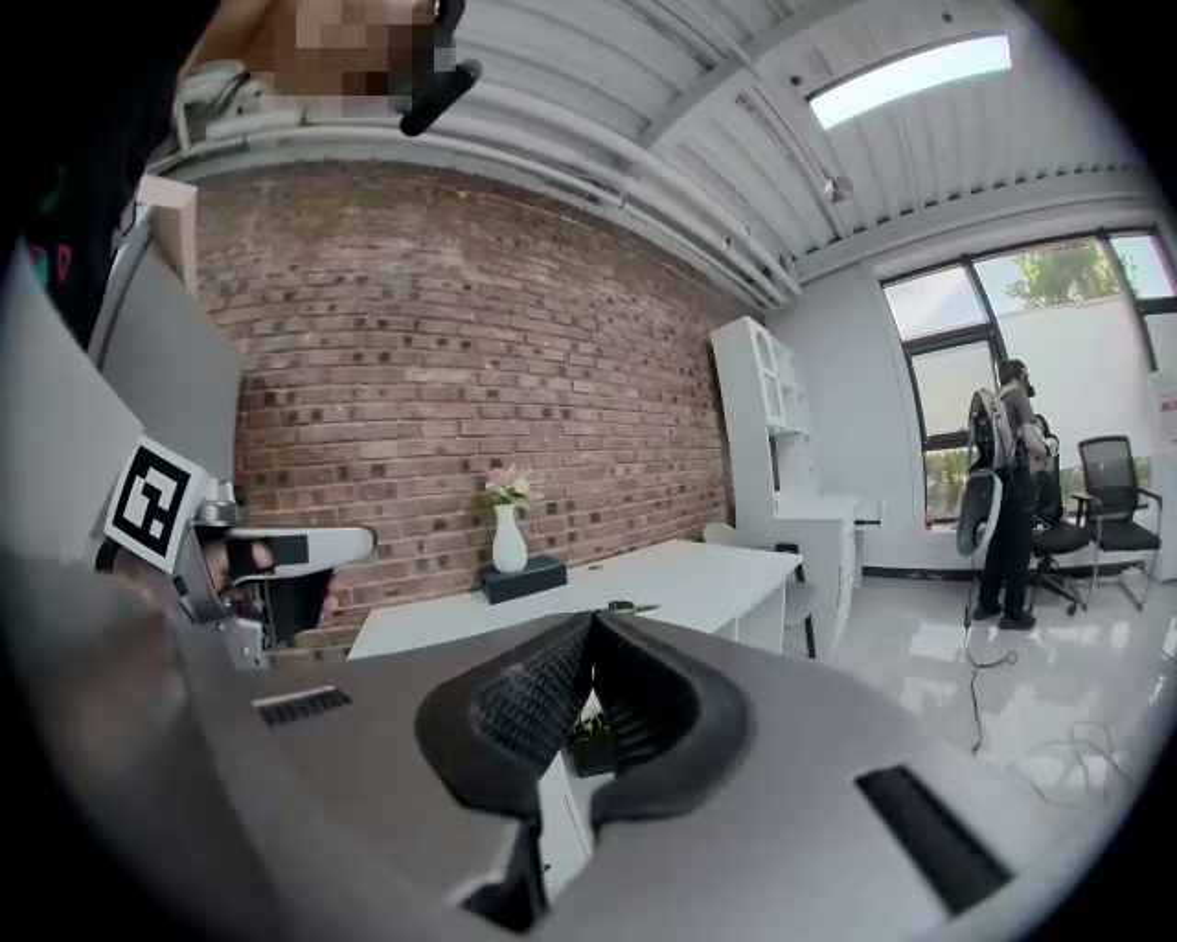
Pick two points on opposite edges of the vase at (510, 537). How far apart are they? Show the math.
Actual span: about 20.6 cm
Endpoints: (510, 505), (510, 573)
Apparent span = 573 - 505 = 68 px
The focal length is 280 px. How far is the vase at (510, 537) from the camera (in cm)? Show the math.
Distance from the camera = focal length * actual span / apparent span = 280 * 20.6 / 68 = 84.8 cm
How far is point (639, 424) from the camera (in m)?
1.29
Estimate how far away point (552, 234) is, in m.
1.11
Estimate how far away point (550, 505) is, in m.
1.01
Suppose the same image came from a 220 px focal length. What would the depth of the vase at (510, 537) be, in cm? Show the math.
Distance from the camera = focal length * actual span / apparent span = 220 * 20.6 / 68 = 66.6 cm
